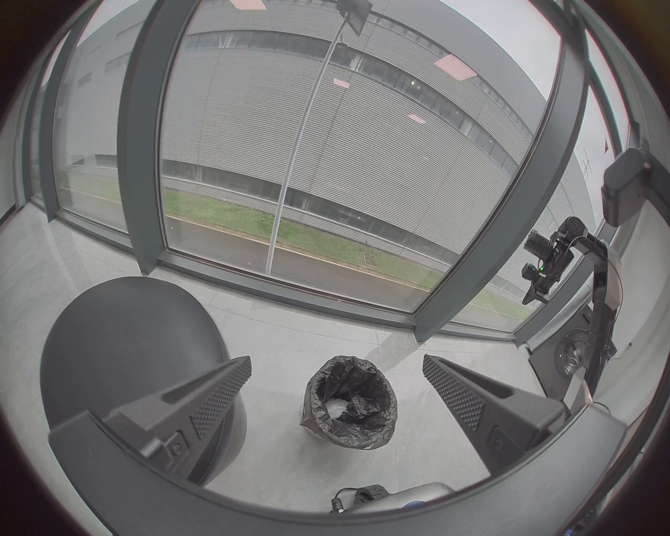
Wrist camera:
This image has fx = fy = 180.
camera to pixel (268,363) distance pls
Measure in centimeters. 57.1 centimeters.
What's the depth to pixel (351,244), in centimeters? 72.4 centimeters.
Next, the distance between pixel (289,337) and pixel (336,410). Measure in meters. 0.332 meters.
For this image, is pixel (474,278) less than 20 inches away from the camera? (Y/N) N.
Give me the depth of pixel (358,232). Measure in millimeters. 693 millimeters.
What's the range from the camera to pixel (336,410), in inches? 17.4 inches.
